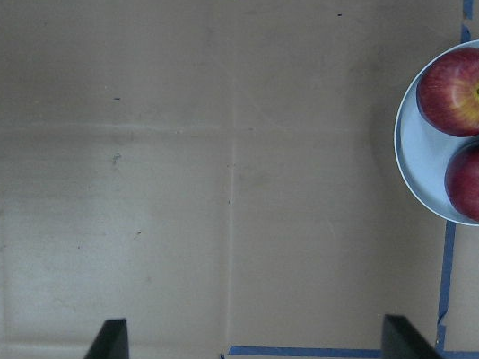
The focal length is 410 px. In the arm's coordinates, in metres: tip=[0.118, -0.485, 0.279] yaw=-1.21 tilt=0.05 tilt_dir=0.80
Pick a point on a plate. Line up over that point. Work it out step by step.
Plate: pixel (417, 168)
Going straight down, the gripper lands at: (239, 219)
Gap right in the image ~ 0.180 m
Gap up in the image ~ 0.051 m
Image right, in the arm's axes = (cos(yaw), sin(yaw)) = (cos(-1.21), sin(-1.21)) = (0.353, -0.936)
Image up, in the arm's axes = (-sin(yaw), cos(yaw)) = (0.936, 0.353)
Move = gap right * image right + gap up * image up = 0.180 * (0.353, -0.936) + 0.051 * (0.936, 0.353) = (0.111, -0.150) m
New position = tip + move = (0.118, -0.485) + (0.111, -0.150) = (0.229, -0.635) m
Distance to move = sqrt(0.111**2 + (-0.150)**2) = 0.187 m
Lined up before the move (within 0.02 m)? 0.187 >= 0.02, so no
